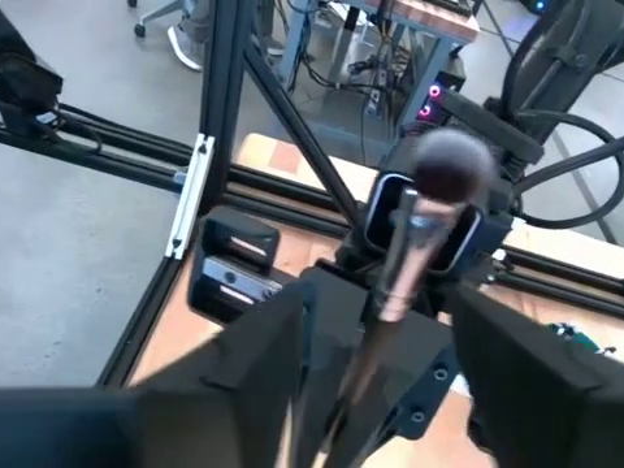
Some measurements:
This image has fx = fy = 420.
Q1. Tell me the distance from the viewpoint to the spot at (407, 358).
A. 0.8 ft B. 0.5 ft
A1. B. 0.5 ft

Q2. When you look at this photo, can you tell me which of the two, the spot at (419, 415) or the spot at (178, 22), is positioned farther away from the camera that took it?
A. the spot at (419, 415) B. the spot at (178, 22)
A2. B. the spot at (178, 22)

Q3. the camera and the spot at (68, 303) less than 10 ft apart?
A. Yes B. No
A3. A. Yes

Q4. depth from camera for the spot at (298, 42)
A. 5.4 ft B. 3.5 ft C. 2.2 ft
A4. A. 5.4 ft

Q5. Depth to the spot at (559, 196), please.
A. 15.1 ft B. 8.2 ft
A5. B. 8.2 ft

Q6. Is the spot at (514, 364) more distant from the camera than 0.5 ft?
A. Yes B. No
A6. B. No

